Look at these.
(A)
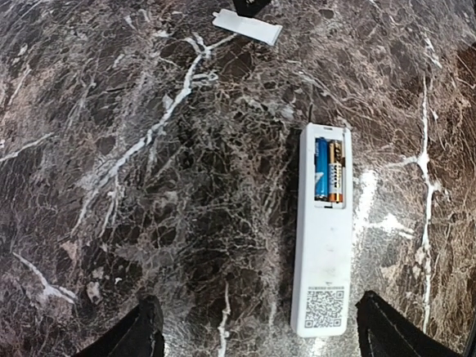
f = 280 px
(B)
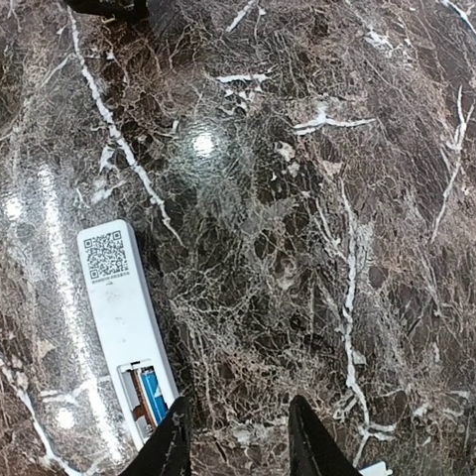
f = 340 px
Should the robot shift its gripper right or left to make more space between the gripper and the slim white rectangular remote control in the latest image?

right

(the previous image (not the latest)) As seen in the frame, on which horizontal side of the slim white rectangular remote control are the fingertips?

left

